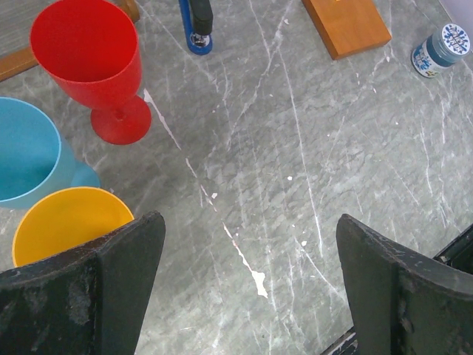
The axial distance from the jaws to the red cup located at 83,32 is 21.6 cm.
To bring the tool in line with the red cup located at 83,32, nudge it left.
